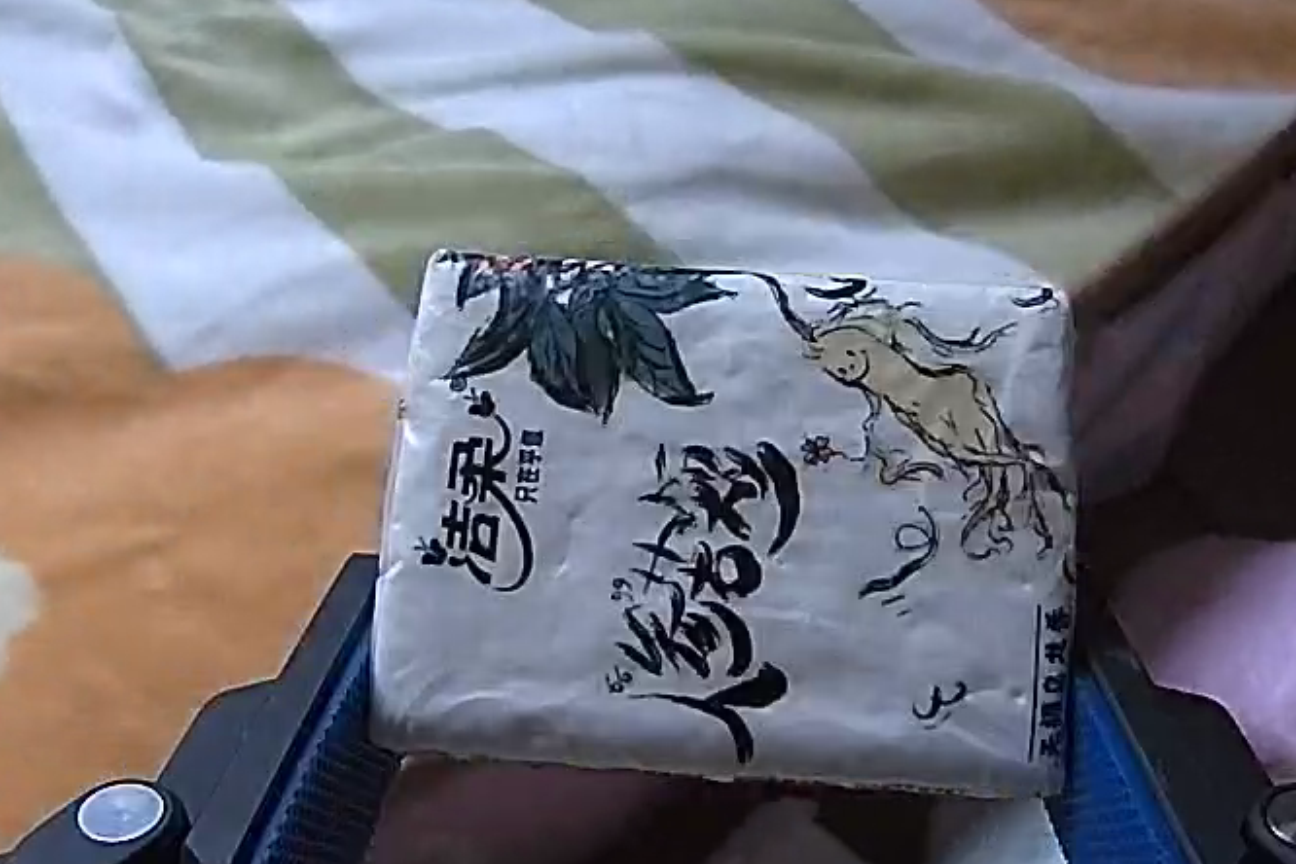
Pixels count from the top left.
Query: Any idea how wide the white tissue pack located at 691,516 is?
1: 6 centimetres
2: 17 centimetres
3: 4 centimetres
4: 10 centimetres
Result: 1
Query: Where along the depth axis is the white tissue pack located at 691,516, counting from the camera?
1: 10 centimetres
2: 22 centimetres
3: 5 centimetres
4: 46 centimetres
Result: 1
